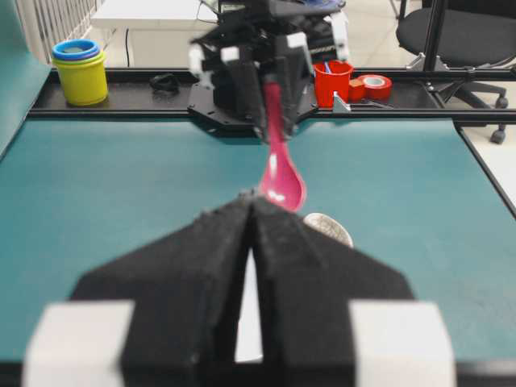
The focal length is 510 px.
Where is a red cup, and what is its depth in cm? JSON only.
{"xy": [332, 81], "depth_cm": 85.2}
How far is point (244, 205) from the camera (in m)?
0.108
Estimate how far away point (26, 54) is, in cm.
86.8
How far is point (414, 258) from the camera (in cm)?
56.9
